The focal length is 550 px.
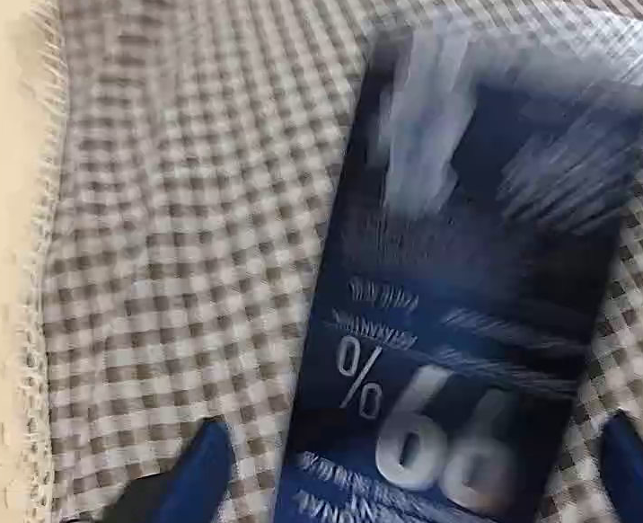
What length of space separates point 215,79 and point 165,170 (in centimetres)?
6.2

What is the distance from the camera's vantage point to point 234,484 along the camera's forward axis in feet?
0.65

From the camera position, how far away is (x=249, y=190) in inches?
10.19

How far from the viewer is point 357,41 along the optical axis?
29.4 centimetres

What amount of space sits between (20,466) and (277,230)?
0.16 meters

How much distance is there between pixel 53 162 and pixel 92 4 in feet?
0.37

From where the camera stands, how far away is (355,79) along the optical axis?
0.917ft

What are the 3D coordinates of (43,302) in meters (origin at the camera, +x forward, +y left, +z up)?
(0.251, 0.140, -0.019)

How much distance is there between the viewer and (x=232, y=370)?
0.22 m

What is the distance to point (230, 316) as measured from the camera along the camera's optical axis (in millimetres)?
231

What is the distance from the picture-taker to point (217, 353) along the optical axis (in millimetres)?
224

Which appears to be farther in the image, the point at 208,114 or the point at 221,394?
the point at 208,114

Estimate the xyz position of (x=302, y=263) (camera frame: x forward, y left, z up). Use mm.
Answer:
(236, 8, -1)

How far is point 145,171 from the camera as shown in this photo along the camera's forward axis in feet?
0.90

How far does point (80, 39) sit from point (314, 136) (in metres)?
0.18

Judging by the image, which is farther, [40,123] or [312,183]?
[40,123]

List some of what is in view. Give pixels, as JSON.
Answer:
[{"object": "dark blue carton", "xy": [472, 322]}]
